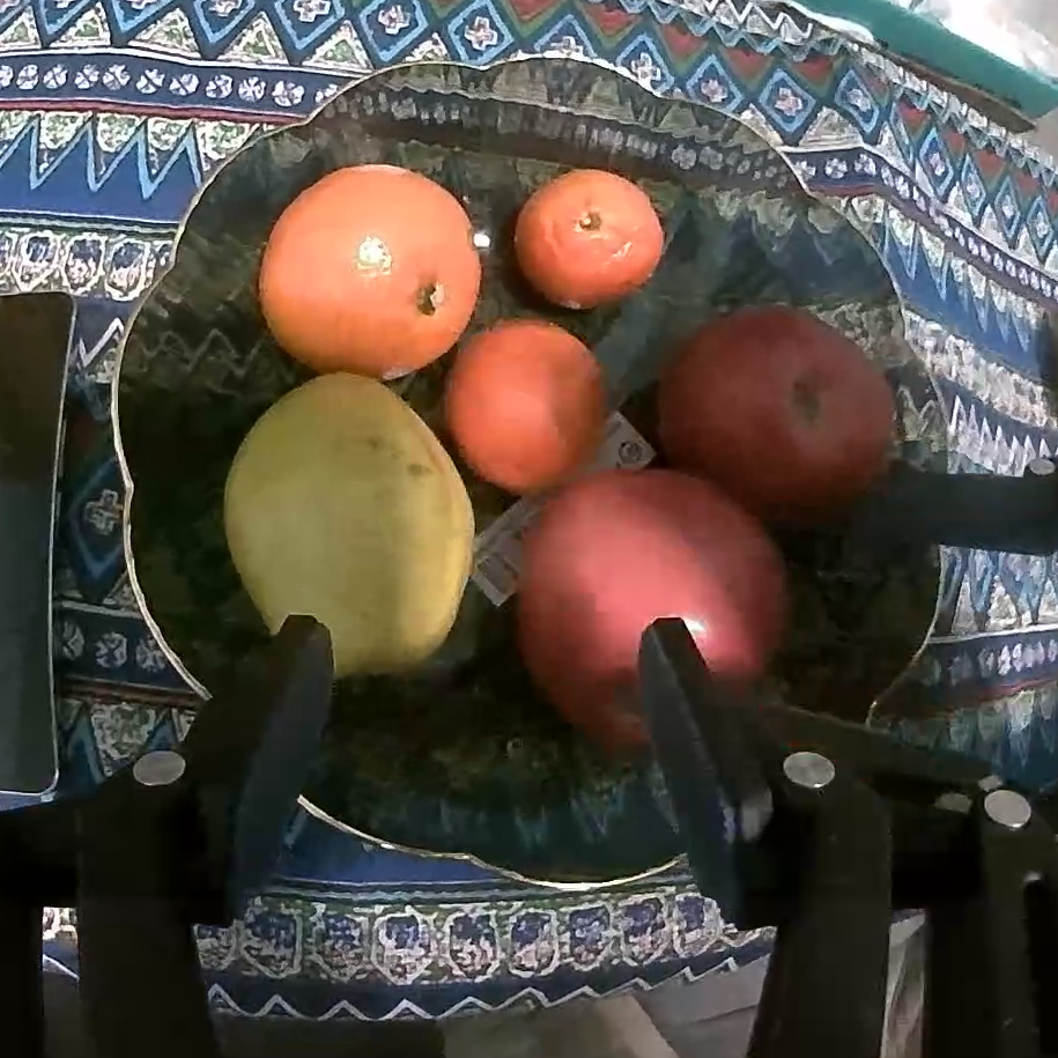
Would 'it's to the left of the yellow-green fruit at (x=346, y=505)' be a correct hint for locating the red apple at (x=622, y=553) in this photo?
No.

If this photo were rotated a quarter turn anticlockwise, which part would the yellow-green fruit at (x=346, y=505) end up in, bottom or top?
Bottom.

